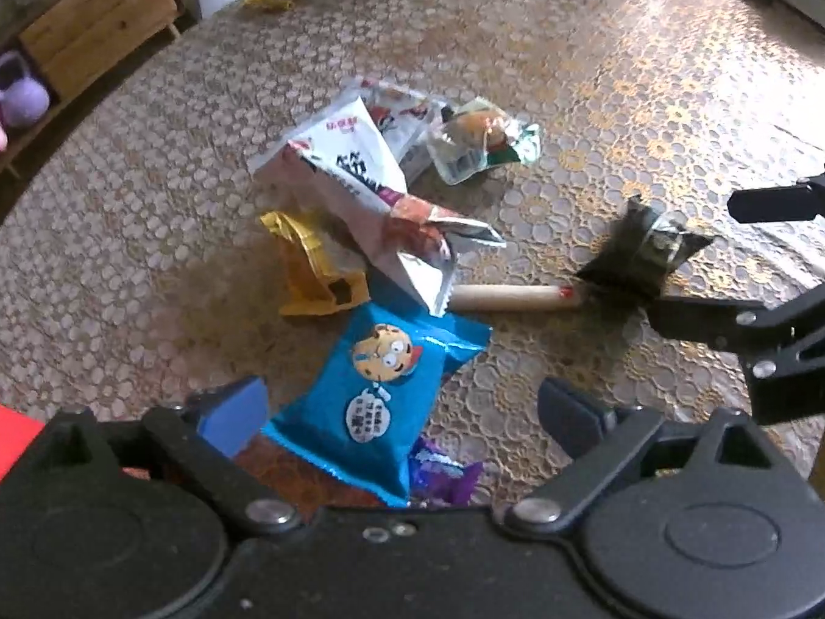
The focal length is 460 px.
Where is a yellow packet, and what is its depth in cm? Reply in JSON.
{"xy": [312, 268], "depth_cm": 20.5}
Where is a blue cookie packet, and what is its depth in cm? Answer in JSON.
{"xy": [379, 396], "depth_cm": 17.8}
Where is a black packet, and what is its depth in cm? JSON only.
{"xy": [641, 250], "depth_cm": 19.6}
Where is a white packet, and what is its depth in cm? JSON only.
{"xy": [349, 177], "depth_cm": 20.4}
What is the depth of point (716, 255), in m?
0.221
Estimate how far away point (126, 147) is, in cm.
33.7
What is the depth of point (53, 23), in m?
0.881
